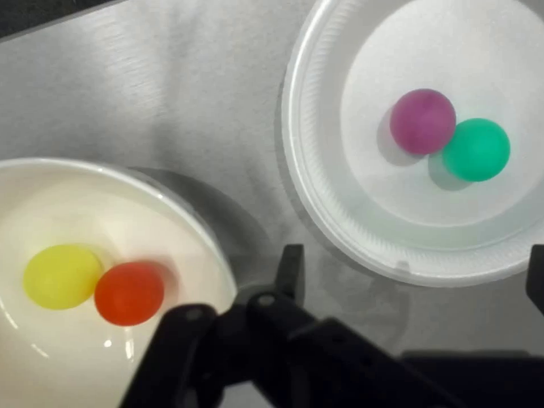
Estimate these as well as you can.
1. Give me the width of the purple ball seen at x=424, y=112, please. Measure in centimetres. No need to be exact.
4cm.
2. Tell me the distance between the white bowl seen at x=534, y=63 and the purple ball seen at x=424, y=112. Measure in centimetres. No need to be exact.
10cm.
3. how far away is the green ball seen at x=476, y=152 from the camera in this shot
Measure in centimetres. No need to be exact.
25cm.
